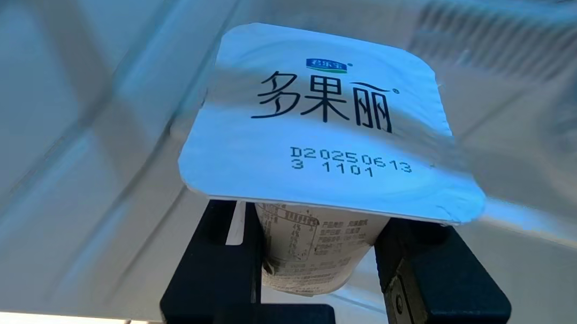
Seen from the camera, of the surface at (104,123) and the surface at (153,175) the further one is the surface at (153,175).
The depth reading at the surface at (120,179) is 15.9cm.
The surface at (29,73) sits 10.2cm from the camera.
